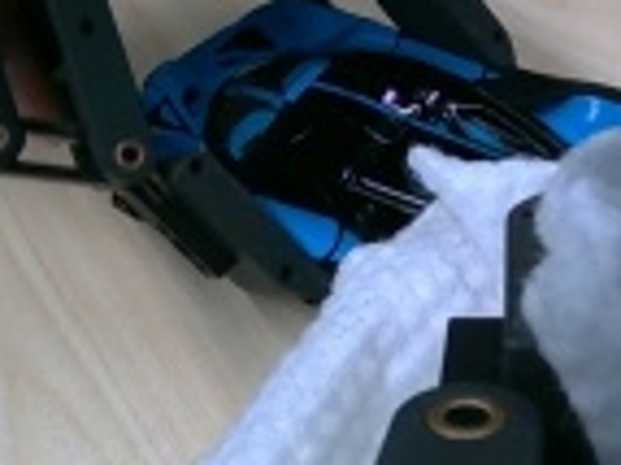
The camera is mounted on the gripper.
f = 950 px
Question: Please report the distance between the lens and the spot at pixel x=188, y=171. Reply in plain English.
Answer: Estimated at 18.2 centimetres.

Question: Please report the distance between the lens and the spot at pixel x=241, y=80. Reply in plain English.
Answer: Estimated at 22.0 centimetres.

Question: Please report the distance between the lens and the spot at pixel x=258, y=332. Reply in plain English.
Answer: Estimated at 21.3 centimetres.

Question: Please report the distance between the lens and the car seen at x=284, y=119. Reply in plain English.
Answer: Estimated at 21.0 centimetres.

Question: Please report the distance between the lens and the spot at pixel x=123, y=176. Reply in plain English.
Answer: Estimated at 17.9 centimetres.

